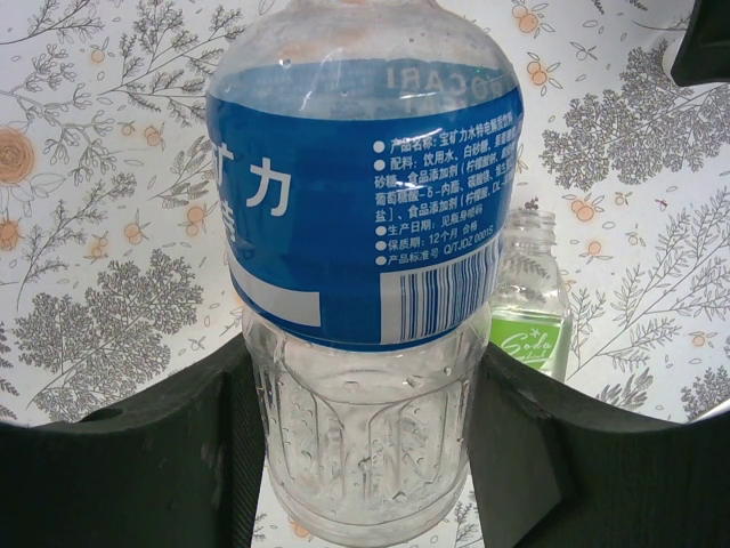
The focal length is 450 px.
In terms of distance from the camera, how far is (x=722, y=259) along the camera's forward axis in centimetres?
30.1

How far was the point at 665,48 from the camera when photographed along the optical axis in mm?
295

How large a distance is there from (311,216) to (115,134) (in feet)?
1.000

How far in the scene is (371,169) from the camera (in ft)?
0.224

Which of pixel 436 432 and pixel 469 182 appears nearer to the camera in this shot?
pixel 469 182

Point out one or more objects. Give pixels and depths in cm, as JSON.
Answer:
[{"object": "blue-label bottle", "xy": [365, 194], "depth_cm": 7.0}]

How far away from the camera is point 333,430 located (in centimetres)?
10.2

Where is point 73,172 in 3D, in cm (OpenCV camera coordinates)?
(-20.5, -7.3, 31.6)

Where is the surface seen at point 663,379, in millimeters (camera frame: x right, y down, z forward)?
(210, 73, 307)

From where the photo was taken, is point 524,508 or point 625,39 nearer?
point 524,508

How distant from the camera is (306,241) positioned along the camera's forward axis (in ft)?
0.247

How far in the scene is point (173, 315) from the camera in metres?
0.319

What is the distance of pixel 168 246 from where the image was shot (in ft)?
1.036

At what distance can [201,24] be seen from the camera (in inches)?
12.06

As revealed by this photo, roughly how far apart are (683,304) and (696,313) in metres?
0.011

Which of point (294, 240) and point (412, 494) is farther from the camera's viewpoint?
point (412, 494)

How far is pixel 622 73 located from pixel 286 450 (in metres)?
0.322

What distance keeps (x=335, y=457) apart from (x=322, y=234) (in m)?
0.060
